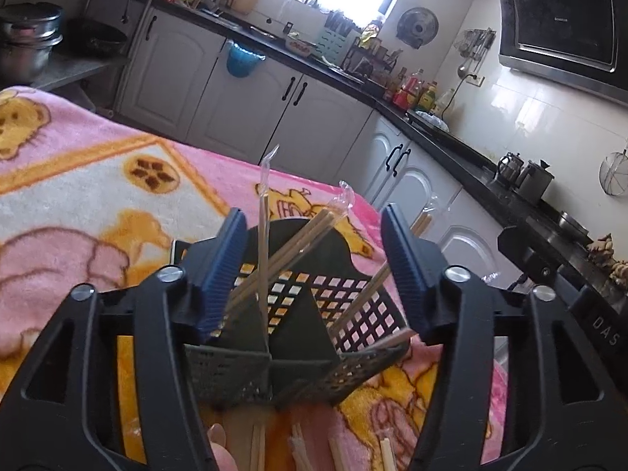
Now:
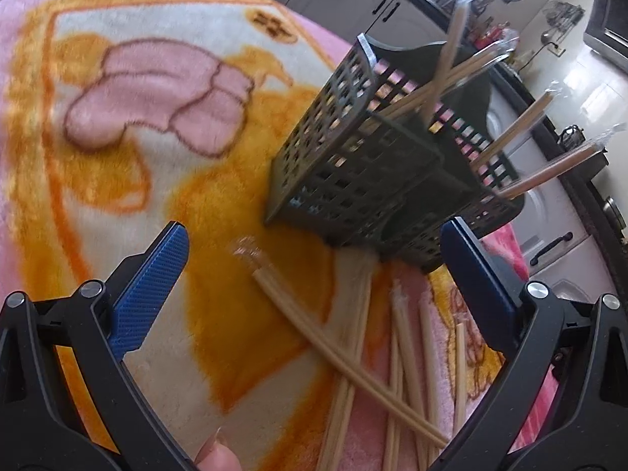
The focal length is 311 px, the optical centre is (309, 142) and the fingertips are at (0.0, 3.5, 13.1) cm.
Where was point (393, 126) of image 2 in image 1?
[204, 348]
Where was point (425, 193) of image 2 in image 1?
[280, 371]
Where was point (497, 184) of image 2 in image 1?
[372, 333]
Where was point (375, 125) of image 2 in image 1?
[186, 350]
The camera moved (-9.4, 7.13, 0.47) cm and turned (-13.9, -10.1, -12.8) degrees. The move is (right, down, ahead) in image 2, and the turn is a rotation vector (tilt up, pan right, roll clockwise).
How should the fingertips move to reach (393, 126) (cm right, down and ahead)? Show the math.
Match in image 1: (204, 348)
Lens distortion: too large to triangulate
Depth by eye ≈ 15.8 cm
Right of the camera = (x - centre x) × depth / focal length = (393 - 309) × 15.8 / 311 = 4.3 cm
Down from the camera = (y - centre y) × depth / focal length = (126 - 142) × 15.8 / 311 = -0.8 cm
From the fingertips = (right, down, depth) - fingertips = (4.3, -0.8, 15.8) - (0.0, 3.5, 13.1) = (4.3, -4.3, 2.7) cm
Between the fingers? no
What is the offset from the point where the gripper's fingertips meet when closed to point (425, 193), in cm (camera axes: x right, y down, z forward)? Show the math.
Match in image 1: (280, 371)
Lens distortion: too large to triangulate
Depth by eye ≈ 19.9 cm
Right of the camera ≈ 7.9 cm
Down from the camera ≈ 3.5 cm
From the fingertips = (right, down, depth) - fingertips = (7.9, 3.5, 19.9) - (0.0, 3.5, 13.1) = (7.9, 0.0, 6.8) cm
Between the fingers? no
